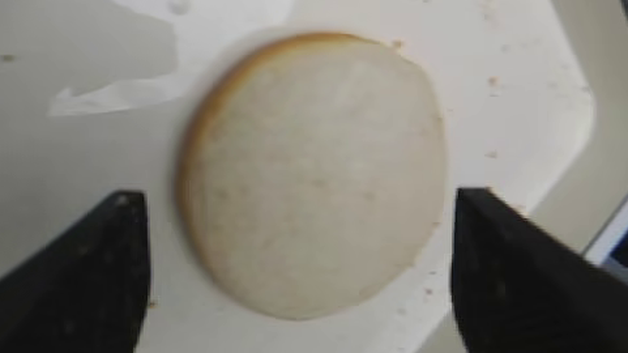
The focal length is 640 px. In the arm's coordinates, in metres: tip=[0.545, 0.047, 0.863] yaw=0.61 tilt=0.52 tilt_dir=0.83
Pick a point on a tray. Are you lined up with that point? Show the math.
Tray: at (48, 66)
Where the gripper would land: (174, 127)
Gap right in the picture ~ -0.032 m
Gap up in the picture ~ 0.022 m
Picture right, in the arm's axes = (cos(yaw), sin(yaw)) = (cos(0.61), sin(0.61)) = (0.820, 0.573)
Picture up, in the arm's axes = (-sin(yaw), cos(yaw)) = (-0.573, 0.820)
Move = gap right * picture right + gap up * picture up = -0.032 * (0.820, 0.573) + 0.022 * (-0.573, 0.820) = (-0.039, 0.000) m
Goal = tip + move = (0.545, 0.047) + (-0.039, 0.000) = (0.506, 0.047) m
Length of the move = sqrt((-0.039)**2 + 0.000**2) = 0.039 m
Lined up (within 0.02 m)? 0.039 >= 0.02, so no
